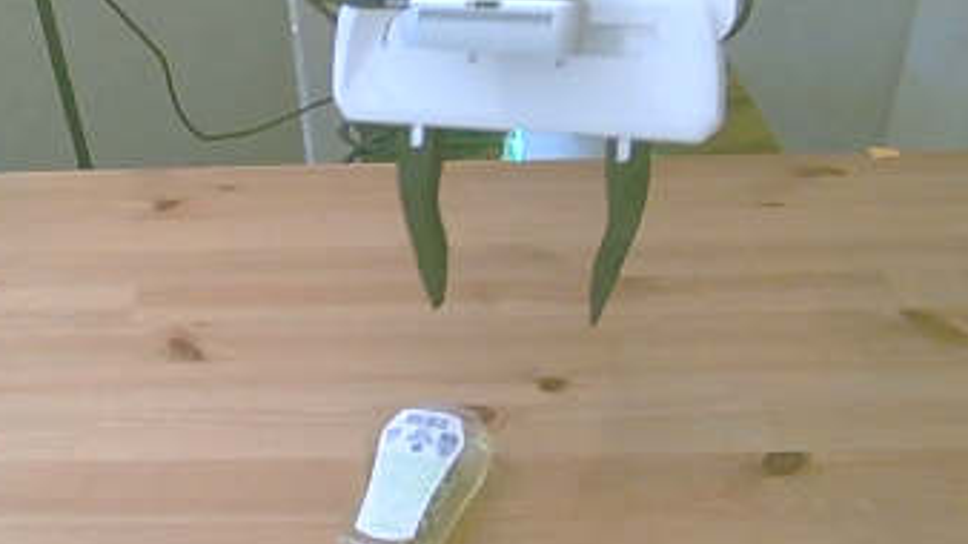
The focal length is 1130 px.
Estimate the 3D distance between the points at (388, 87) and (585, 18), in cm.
10.9
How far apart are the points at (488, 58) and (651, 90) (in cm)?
8.3
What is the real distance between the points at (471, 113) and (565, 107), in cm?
4.9
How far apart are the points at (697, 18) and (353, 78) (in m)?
0.178
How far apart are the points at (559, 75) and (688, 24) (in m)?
0.066
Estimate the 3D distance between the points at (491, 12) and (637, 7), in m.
0.073
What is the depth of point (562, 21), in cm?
55.1
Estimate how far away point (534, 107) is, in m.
0.562
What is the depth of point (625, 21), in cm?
54.1
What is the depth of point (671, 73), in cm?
53.6
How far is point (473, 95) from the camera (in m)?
0.572
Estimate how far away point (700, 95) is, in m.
0.533
